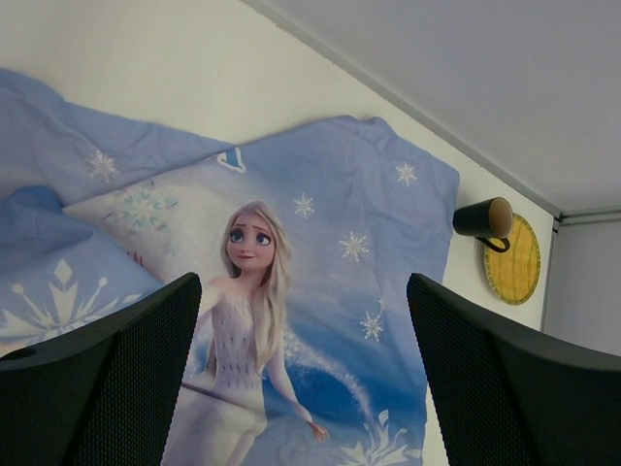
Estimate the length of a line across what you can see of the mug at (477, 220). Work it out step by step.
Real size ~ 9.4 cm
Edge pixels: (453, 216), (511, 226)
Apparent size = sqrt((511 - 453)**2 + (226 - 216)**2) = 59 px
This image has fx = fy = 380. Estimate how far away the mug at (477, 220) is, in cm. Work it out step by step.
Distance = focal length * real size / apparent size = 380 * 9.4 / 59 = 60.5 cm
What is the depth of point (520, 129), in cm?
64.2
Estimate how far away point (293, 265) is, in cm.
49.3
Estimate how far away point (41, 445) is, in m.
0.07
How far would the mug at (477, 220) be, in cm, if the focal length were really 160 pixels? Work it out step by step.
Distance = focal length * real size / apparent size = 160 * 9.4 / 59 = 25.5 cm
